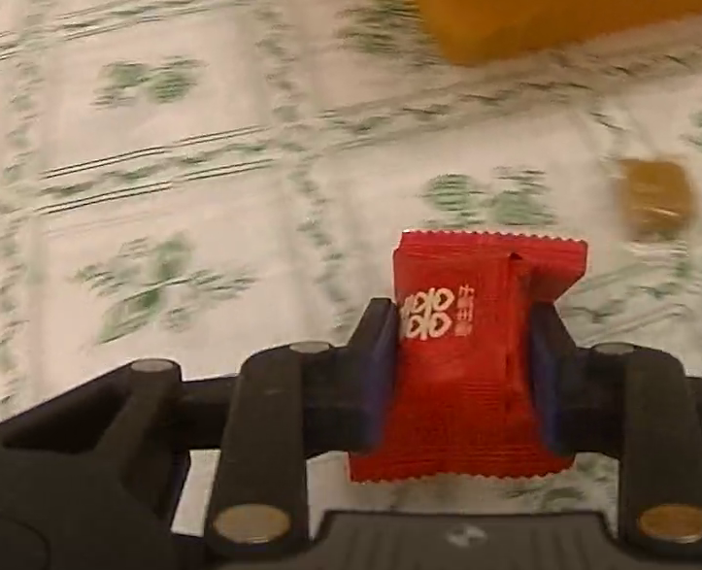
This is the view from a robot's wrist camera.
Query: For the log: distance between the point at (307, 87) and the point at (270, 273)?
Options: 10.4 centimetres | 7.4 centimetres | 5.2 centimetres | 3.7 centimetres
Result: 7.4 centimetres
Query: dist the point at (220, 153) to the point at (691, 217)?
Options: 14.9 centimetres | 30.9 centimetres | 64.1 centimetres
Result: 14.9 centimetres
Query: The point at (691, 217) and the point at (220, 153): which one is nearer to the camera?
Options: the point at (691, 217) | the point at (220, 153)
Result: the point at (691, 217)
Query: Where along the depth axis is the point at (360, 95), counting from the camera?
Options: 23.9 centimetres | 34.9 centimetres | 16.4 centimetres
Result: 23.9 centimetres
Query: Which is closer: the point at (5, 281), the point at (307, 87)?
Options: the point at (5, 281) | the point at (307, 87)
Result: the point at (5, 281)
